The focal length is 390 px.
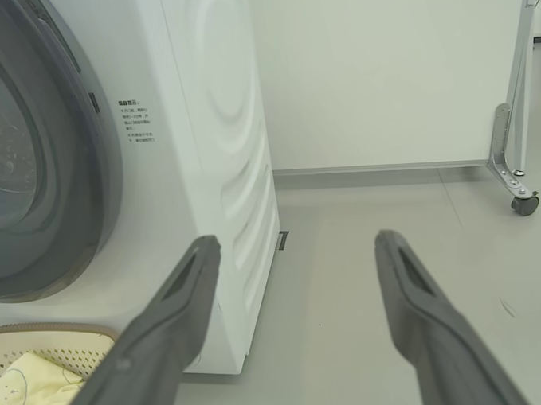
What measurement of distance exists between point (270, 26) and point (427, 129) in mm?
485

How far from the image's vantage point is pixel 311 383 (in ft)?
2.05

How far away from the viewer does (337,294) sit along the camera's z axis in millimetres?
787

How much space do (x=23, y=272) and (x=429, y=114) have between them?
3.065 ft

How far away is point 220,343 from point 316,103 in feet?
2.21

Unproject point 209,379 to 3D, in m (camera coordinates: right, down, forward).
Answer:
(-0.098, 0.290, 0.661)

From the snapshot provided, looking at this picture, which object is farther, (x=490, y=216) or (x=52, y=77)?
(x=490, y=216)

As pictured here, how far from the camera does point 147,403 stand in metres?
0.07

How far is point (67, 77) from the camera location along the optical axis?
374mm

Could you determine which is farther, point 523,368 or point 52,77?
point 523,368

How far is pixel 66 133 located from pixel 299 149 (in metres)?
0.76

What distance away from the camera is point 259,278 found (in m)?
0.76

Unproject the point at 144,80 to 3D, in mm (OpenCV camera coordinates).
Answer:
(-123, -120, 397)

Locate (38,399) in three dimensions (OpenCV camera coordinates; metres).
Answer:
(-0.336, 0.286, 0.596)

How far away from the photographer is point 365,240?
92.4 cm

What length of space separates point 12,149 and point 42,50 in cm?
21.3

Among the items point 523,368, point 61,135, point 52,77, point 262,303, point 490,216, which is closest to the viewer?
point 52,77

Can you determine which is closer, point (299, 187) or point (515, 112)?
point (515, 112)

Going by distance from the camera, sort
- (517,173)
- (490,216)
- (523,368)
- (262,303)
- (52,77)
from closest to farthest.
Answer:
(52,77) → (523,368) → (262,303) → (490,216) → (517,173)

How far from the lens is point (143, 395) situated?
0.07 meters

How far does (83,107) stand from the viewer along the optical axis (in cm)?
38.7

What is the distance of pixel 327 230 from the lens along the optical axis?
98.6cm

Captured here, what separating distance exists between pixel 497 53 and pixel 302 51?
0.48 m
